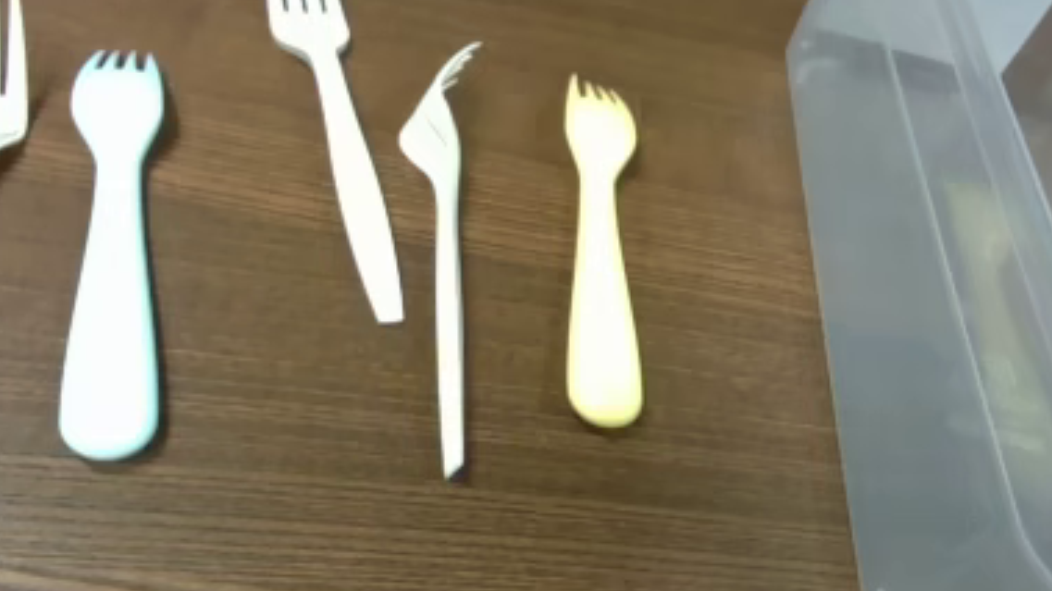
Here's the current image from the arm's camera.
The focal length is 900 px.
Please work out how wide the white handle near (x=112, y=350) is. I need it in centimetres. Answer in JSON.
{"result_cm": 1.9}

